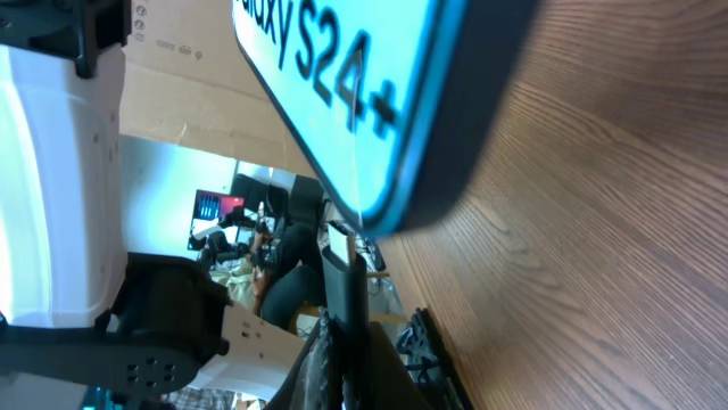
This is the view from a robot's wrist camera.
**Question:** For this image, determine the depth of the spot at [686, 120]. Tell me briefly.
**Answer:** 0.307 m from the camera.

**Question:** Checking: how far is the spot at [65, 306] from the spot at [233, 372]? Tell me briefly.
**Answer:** Roughly 0.127 m.

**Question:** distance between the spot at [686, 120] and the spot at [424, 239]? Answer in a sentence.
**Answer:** I get 0.404 m.

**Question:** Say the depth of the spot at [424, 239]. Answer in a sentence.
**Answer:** Its depth is about 0.652 m.

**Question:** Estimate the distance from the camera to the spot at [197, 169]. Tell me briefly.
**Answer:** Around 3.786 m.

